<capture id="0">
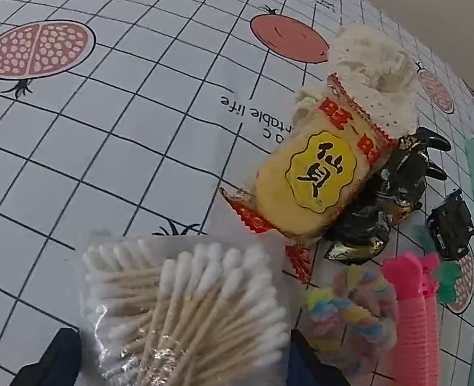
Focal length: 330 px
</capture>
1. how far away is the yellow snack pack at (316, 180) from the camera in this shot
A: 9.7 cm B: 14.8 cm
B: 14.8 cm
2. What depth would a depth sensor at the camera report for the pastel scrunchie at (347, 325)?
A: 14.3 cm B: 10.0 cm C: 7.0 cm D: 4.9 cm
A: 14.3 cm
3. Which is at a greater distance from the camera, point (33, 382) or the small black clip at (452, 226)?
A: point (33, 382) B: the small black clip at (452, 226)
B: the small black clip at (452, 226)
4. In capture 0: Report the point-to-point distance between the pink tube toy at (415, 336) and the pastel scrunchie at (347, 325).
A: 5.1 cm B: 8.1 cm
A: 5.1 cm
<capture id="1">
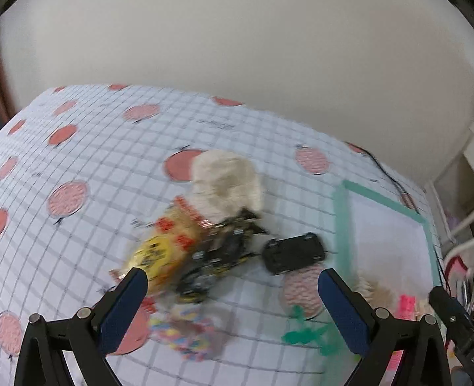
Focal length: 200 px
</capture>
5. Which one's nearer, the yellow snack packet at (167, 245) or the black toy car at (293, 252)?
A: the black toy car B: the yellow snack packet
B: the yellow snack packet
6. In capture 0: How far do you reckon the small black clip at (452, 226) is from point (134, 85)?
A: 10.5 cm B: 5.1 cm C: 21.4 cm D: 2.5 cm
C: 21.4 cm
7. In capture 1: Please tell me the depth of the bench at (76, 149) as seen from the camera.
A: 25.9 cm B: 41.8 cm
A: 25.9 cm
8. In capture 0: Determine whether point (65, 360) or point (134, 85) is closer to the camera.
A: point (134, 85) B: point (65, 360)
B: point (65, 360)
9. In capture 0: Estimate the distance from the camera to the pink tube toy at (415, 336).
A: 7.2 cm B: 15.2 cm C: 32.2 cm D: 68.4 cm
B: 15.2 cm
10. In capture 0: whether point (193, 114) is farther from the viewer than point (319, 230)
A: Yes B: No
A: Yes
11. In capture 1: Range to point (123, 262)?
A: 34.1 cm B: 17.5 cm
B: 17.5 cm
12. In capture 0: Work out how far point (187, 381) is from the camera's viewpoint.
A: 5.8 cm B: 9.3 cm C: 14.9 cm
B: 9.3 cm
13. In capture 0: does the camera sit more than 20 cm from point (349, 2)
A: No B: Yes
B: Yes
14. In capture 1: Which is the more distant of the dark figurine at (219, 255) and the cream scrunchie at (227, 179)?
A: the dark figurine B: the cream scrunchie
B: the cream scrunchie
